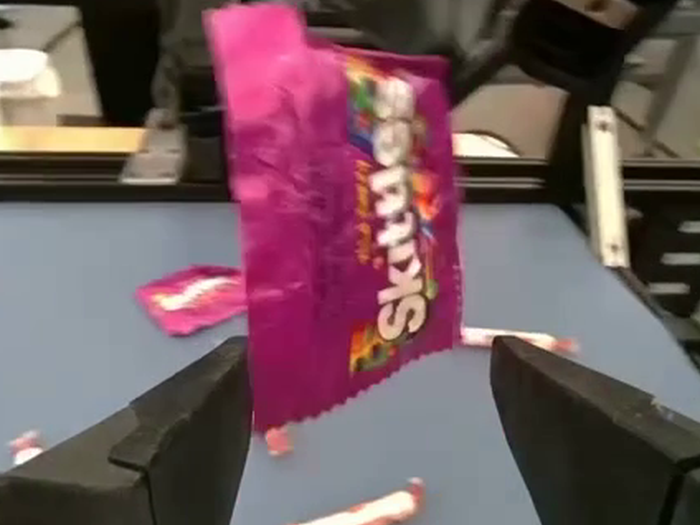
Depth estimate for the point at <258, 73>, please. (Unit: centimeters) 8.7 centimeters, roughly.
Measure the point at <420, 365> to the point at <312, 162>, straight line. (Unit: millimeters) approx 299 millimeters
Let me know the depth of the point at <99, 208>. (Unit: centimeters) Roughly 49.8 centimeters from the viewpoint.
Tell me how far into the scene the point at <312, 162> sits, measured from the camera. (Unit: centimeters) It's roughly 9.2 centimeters from the lens.
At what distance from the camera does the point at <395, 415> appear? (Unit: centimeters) Roughly 33.5 centimeters from the viewpoint.
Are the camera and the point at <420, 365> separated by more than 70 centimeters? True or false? false
